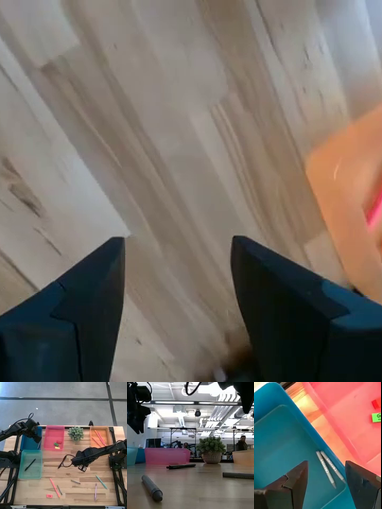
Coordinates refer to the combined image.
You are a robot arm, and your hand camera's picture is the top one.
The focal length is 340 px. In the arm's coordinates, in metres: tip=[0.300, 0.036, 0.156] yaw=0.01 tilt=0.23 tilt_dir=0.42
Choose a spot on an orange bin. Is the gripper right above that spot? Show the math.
Orange bin: at (334, 202)
Where the gripper would land: (118, 159)
Offset right in the picture ≈ 0.192 m
Offset up in the picture ≈ -0.043 m
Picture right, in the arm's axes = (cos(yaw), sin(yaw)) = (cos(0.01), sin(0.01)) = (1.000, 0.010)
Picture up, in the arm's axes = (-sin(yaw), cos(yaw)) = (-0.010, 1.000)
Move = offset right × picture right + offset up × picture up = 0.192 × (1.000, 0.010) + (-0.043) × (-0.010, 1.000) = (0.192, -0.041) m
New position = tip + move = (0.300, 0.036) + (0.192, -0.041) = (0.492, -0.005) m
Distance to move = √(0.192² + (-0.041)²) = 0.196 m
Lined up (within 0.02 m)? 0.196 ≥ 0.02, so no
